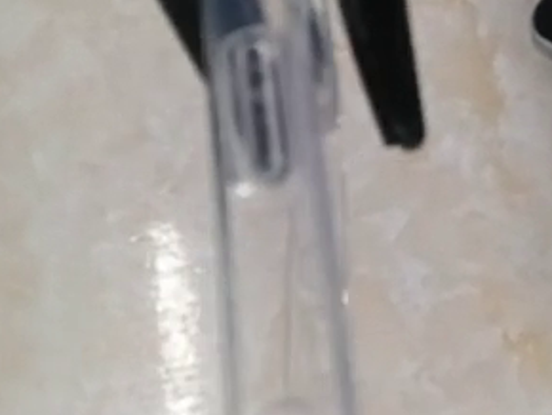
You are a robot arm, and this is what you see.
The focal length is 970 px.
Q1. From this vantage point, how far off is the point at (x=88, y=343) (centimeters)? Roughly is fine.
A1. 31 centimeters

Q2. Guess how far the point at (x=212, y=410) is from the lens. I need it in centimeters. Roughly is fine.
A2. 29 centimeters

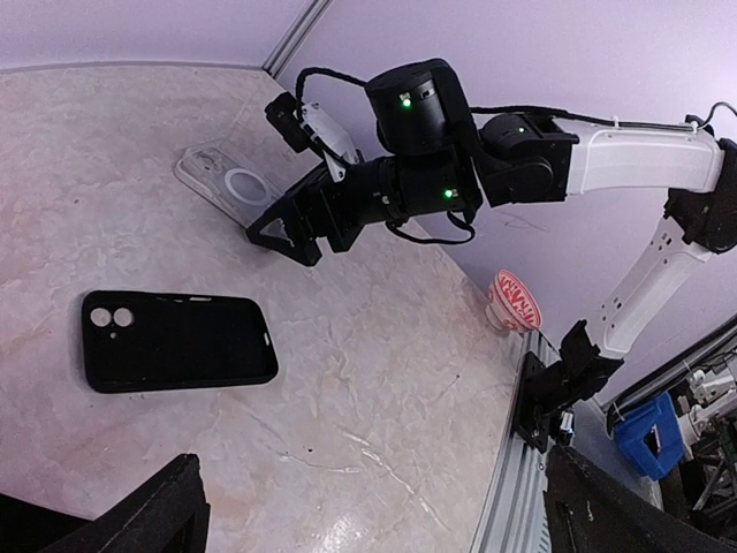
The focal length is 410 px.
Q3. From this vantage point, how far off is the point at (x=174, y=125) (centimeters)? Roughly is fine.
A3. 43 centimeters

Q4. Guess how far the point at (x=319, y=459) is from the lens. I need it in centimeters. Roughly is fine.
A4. 29 centimeters

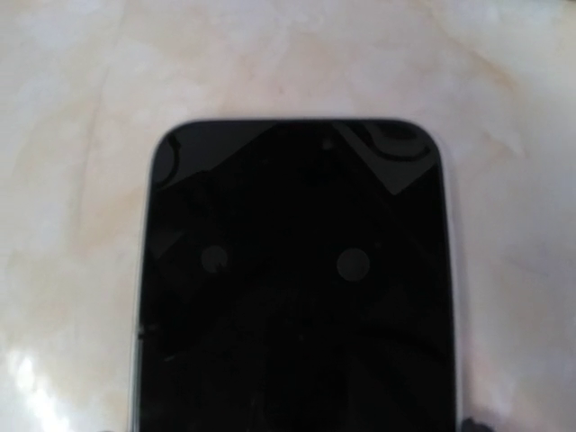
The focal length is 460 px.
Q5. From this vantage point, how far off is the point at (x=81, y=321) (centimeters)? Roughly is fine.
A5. 11 centimeters

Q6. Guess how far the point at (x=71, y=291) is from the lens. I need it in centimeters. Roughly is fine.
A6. 11 centimeters

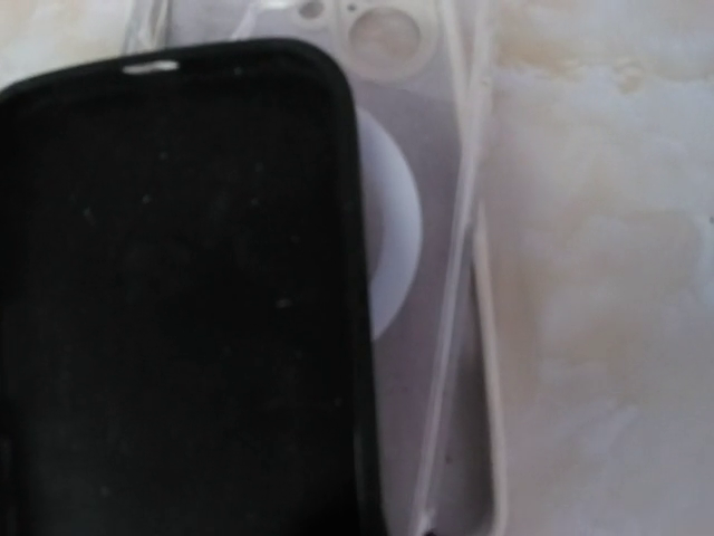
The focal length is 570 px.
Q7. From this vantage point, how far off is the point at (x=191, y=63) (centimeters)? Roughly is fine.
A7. 10 centimeters

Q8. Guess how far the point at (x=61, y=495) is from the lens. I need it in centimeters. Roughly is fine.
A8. 10 centimeters

